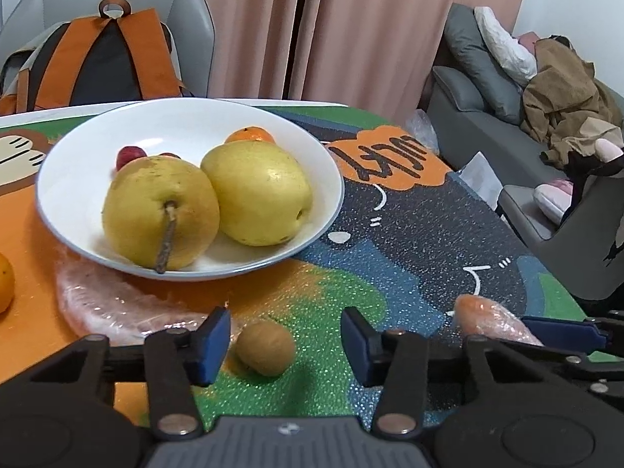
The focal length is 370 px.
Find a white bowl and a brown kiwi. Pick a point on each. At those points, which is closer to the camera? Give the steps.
White bowl: pixel (80, 172), depth ≈ 23.8 cm
Brown kiwi: pixel (266, 348), depth ≈ 16.8 cm
Depths: 16.8 < 23.8
Answer: brown kiwi
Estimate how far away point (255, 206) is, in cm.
20.0
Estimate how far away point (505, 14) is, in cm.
177.8
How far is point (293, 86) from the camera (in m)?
1.605
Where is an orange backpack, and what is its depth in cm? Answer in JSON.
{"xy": [100, 57], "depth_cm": 55.0}
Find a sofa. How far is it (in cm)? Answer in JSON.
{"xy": [482, 92], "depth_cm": 169.8}
